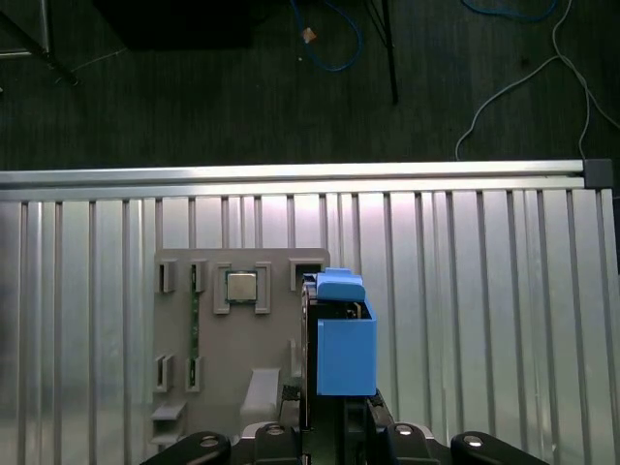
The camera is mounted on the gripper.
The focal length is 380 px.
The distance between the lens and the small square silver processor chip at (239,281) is 44 centimetres.
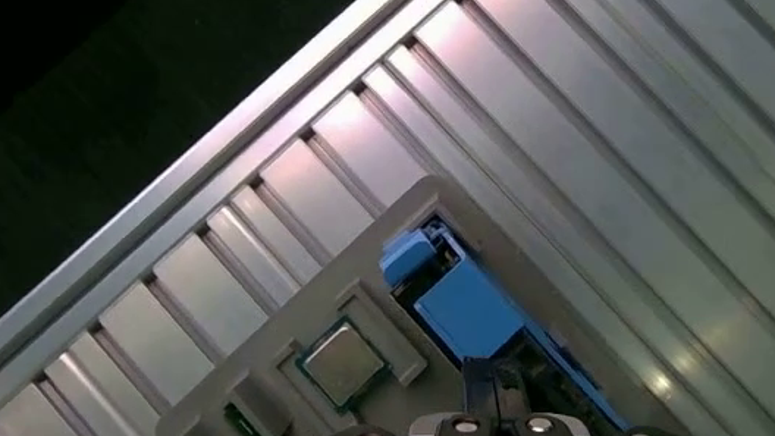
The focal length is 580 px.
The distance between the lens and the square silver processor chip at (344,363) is 30 centimetres.
